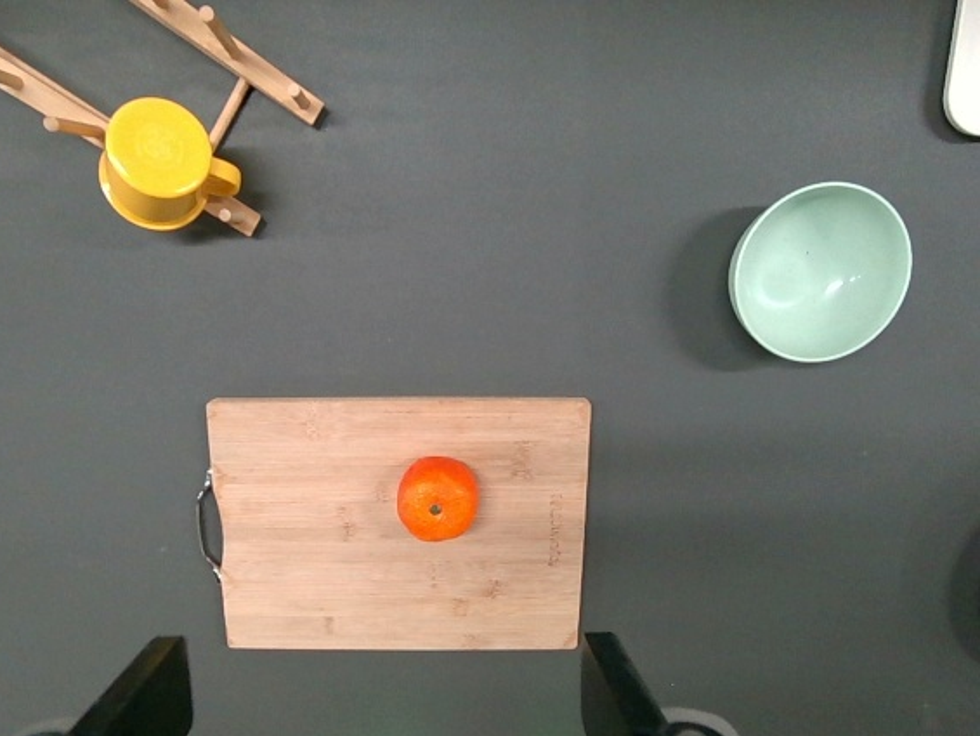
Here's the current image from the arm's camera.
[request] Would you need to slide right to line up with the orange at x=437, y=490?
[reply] yep
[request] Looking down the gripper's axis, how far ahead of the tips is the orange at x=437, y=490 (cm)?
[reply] about 37 centimetres
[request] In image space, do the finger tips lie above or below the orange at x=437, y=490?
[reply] below
